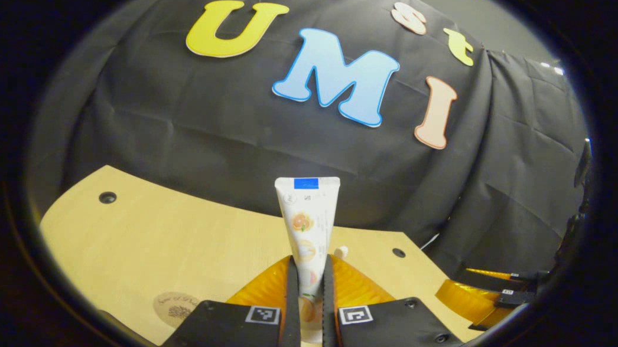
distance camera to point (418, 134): 71.5 centimetres.
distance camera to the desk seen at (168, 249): 29.5 centimetres.
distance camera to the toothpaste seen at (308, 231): 9.9 centimetres.
